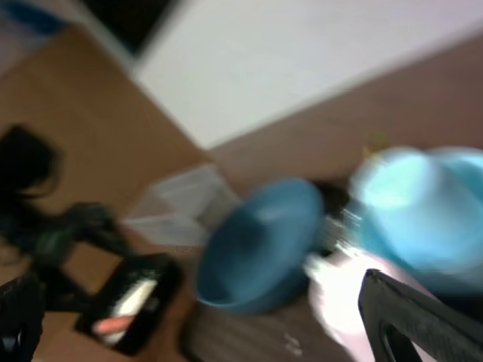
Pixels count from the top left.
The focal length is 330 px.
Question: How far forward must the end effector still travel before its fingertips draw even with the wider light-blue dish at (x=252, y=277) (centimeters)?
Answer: 27 cm

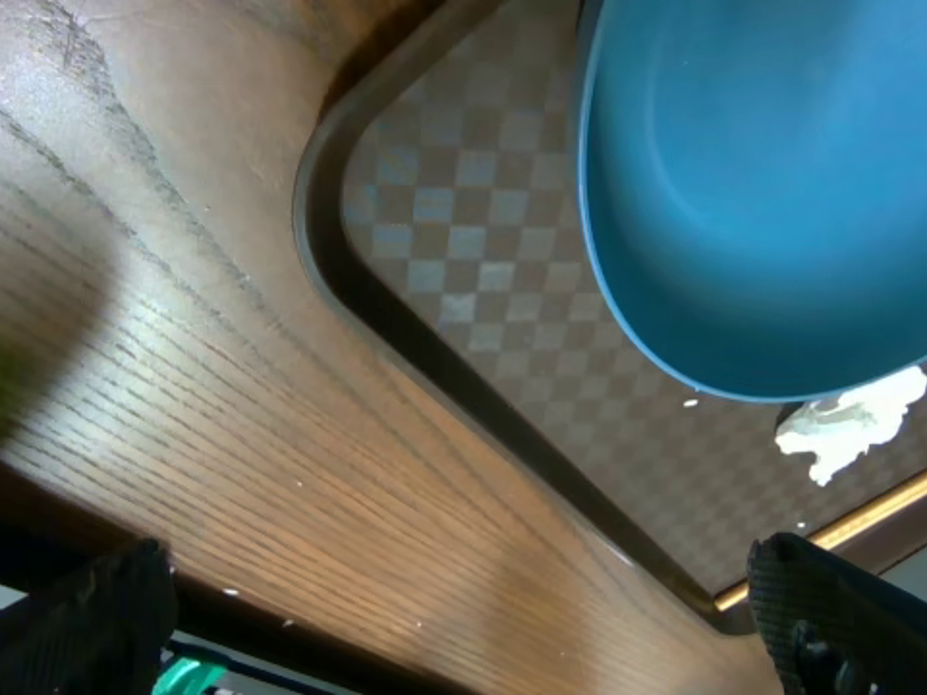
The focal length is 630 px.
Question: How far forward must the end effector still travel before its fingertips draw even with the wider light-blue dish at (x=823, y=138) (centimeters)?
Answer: 16 cm

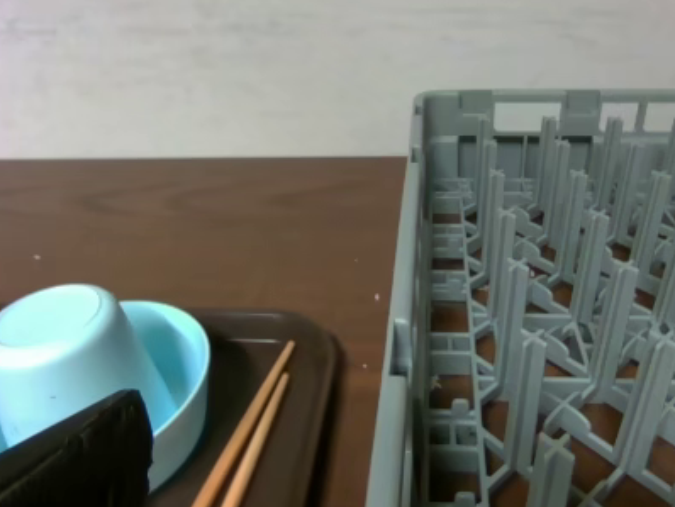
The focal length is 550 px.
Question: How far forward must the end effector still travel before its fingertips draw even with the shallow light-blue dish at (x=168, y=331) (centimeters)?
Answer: 19 cm

